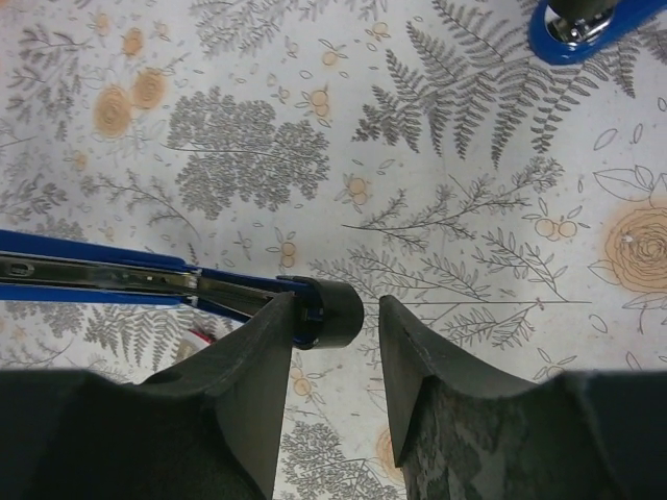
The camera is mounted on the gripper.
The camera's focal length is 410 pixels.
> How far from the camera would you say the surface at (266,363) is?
3.8 in
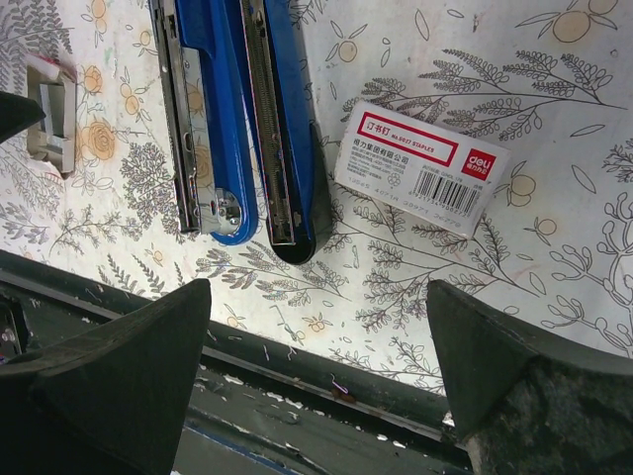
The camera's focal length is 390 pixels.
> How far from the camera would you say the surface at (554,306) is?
6.7 in
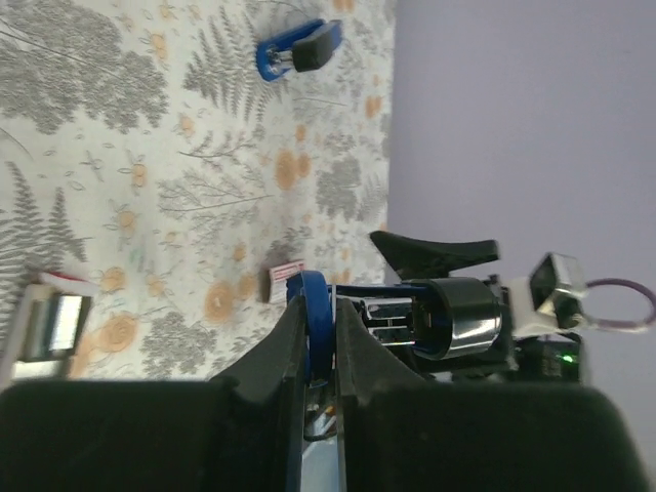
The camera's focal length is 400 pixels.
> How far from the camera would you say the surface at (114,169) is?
10.6 in
